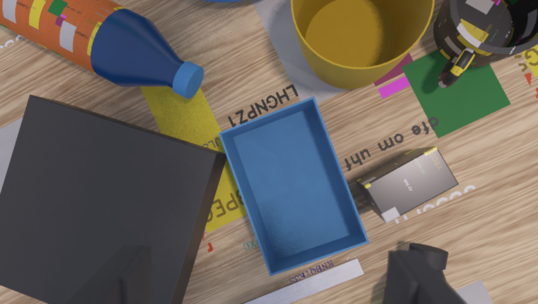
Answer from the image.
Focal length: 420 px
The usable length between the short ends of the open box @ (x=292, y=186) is 12 cm.
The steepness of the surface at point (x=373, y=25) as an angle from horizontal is 0 deg.
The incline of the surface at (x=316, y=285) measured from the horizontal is 0 deg.
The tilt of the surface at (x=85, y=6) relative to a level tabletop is 29 deg.
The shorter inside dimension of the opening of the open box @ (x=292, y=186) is 8 cm.
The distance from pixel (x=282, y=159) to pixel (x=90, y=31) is 19 cm.
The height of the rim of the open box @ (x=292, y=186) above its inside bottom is 5 cm.
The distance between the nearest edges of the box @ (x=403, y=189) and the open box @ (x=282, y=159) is 1 cm.
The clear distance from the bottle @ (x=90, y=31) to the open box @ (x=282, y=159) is 4 cm.
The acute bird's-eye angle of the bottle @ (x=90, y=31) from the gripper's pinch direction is 26 deg.
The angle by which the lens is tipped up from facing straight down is 7 deg.
